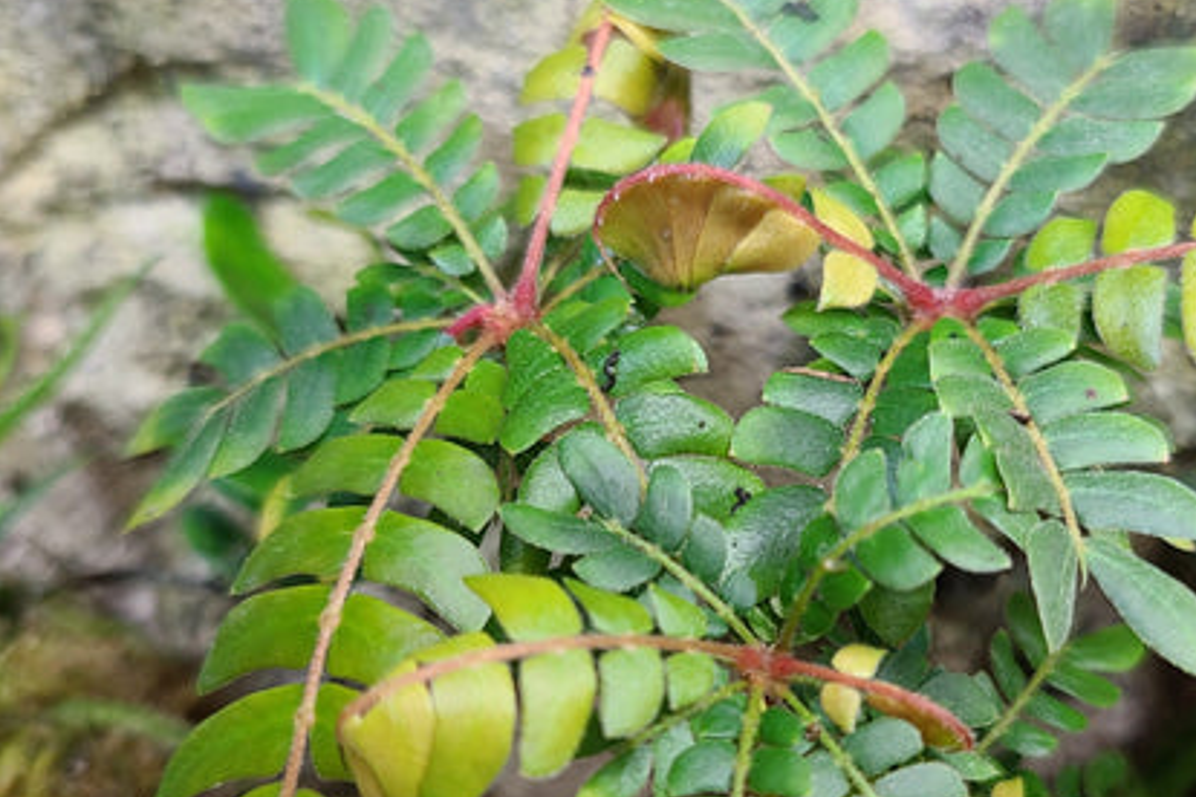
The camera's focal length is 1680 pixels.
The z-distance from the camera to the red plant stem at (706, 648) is 116 millimeters.
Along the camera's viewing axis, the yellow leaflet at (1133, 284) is 133 millimeters out.
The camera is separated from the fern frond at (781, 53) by 148 millimeters.
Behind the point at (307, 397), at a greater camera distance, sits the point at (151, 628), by 53 millimeters.
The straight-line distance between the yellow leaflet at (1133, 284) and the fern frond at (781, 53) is 38 millimeters.
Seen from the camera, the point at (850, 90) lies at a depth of 148 millimeters.
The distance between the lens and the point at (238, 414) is 143 millimeters.
